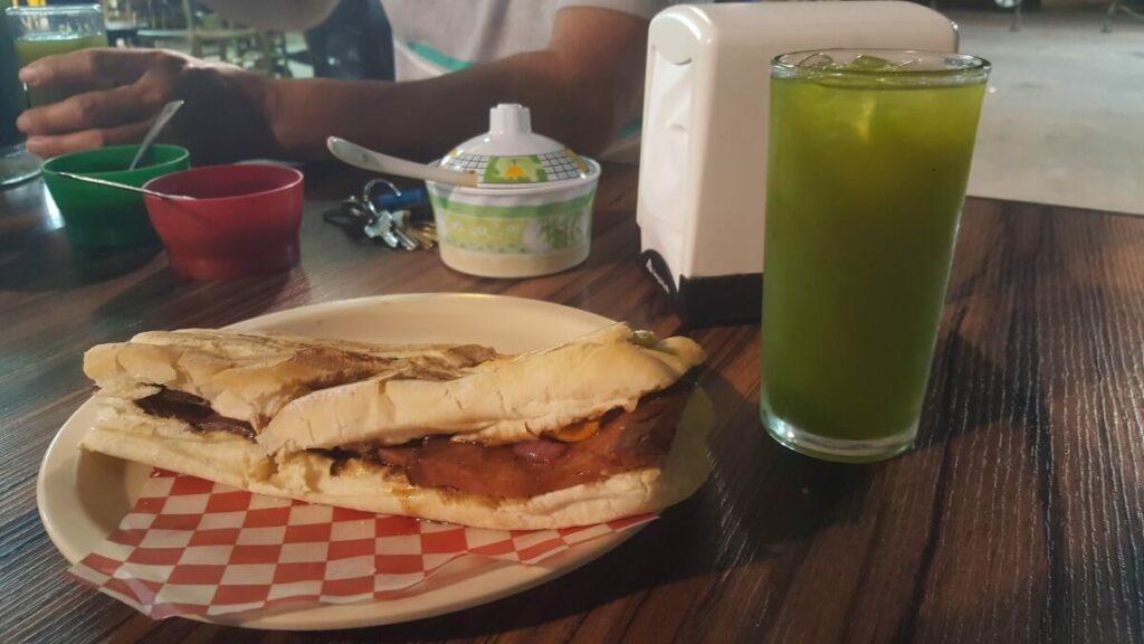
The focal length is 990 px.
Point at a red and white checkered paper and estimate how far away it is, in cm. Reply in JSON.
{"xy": [288, 552], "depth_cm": 32.5}
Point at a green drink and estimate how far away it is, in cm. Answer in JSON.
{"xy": [860, 240], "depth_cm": 35.6}
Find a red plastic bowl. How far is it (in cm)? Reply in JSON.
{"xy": [229, 219], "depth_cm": 56.0}
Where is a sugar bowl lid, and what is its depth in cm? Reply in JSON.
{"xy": [515, 152], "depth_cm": 55.4}
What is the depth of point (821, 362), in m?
0.372
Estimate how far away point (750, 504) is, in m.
0.348
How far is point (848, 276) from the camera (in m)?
0.360
